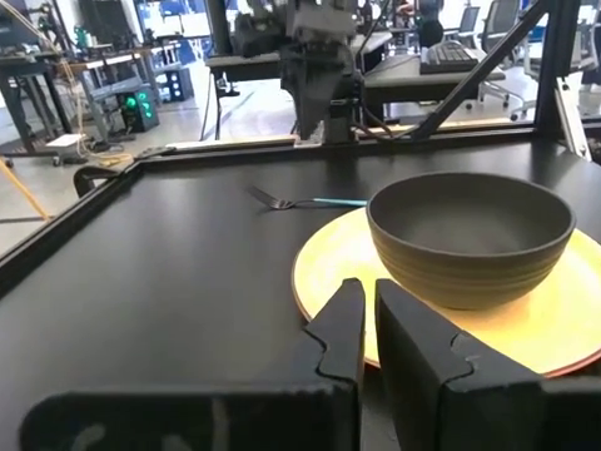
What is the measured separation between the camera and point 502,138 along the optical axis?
66.3cm

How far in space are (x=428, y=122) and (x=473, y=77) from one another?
100 mm

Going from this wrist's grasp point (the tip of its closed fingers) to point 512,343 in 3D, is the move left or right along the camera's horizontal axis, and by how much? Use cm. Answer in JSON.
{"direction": "right", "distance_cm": 12.7}

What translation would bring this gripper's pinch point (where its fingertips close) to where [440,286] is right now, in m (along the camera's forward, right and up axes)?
(0.172, 0.080, -0.023)

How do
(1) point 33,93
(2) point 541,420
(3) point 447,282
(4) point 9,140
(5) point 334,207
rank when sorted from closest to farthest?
(2) point 541,420
(3) point 447,282
(5) point 334,207
(1) point 33,93
(4) point 9,140

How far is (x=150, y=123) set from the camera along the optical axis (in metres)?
4.38

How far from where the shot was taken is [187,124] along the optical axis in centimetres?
434.8

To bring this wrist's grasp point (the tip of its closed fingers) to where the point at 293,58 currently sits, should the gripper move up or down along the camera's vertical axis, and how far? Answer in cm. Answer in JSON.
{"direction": "up", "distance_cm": 19.1}

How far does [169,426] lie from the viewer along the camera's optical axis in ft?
0.12

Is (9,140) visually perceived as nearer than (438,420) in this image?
No

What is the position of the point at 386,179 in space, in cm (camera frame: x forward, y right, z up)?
(57.4, 12.4, 6.6)

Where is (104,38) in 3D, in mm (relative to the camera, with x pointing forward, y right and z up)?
(4241, -1961, 1888)

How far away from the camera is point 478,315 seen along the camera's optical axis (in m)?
0.30

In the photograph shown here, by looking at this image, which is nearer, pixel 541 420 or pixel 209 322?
pixel 541 420

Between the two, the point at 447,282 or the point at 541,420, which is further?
the point at 447,282

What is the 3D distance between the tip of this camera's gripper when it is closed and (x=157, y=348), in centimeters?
27.1

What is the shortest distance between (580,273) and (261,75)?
958 millimetres

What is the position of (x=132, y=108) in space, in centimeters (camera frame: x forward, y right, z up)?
(422.4, -168.2, 118.0)

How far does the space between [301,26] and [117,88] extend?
427.4 centimetres

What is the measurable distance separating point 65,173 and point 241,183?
3.56m

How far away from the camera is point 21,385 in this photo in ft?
1.04

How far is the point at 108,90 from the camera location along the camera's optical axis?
399.4cm

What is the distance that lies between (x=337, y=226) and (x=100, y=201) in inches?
15.14

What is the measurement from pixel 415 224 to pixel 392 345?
0.31 meters

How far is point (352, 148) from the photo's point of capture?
0.69m

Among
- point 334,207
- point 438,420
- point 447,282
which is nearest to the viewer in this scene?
point 438,420

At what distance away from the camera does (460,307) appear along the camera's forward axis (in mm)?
294
